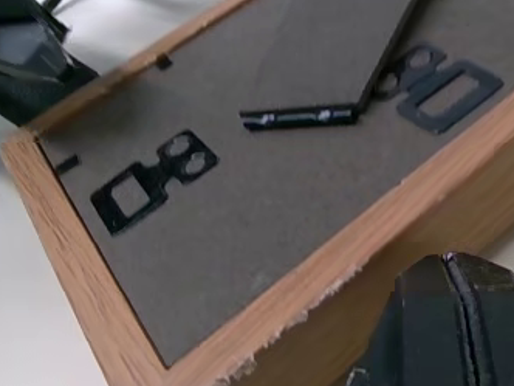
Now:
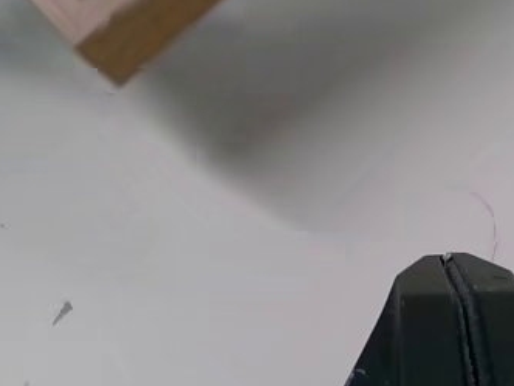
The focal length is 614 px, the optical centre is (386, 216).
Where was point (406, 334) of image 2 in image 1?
on the gripper
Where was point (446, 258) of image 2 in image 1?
on the gripper
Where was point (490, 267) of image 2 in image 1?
on the gripper
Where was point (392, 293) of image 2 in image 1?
on the gripper
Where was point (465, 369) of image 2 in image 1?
on the gripper
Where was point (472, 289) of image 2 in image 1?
on the gripper
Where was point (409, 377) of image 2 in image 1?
on the gripper
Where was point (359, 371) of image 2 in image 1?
on the gripper
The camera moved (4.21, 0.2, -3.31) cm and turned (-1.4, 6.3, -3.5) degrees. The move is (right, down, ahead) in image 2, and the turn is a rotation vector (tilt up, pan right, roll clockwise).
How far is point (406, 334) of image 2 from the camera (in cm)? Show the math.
Match in image 1: it moves with the camera, so can't triangulate
Depth ≈ 7.0 cm
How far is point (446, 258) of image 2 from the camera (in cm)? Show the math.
Match in image 1: it moves with the camera, so can't triangulate
Depth ≈ 9.4 cm
